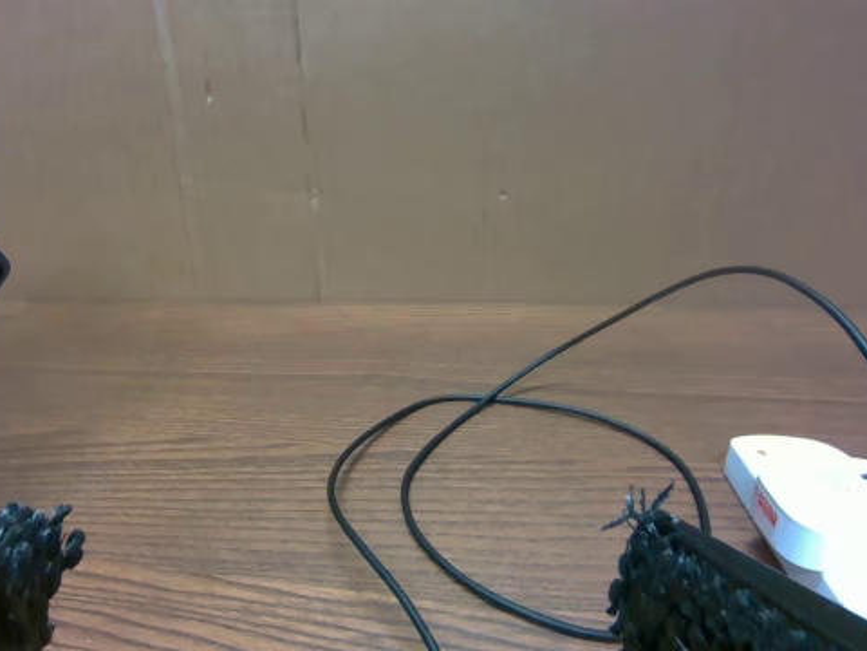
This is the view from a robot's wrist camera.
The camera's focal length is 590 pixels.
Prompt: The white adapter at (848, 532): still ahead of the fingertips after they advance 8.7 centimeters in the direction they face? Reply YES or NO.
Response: YES

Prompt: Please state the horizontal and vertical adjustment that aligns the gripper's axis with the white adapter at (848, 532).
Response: Shift 22.1 centimeters right and 12.0 centimeters down.

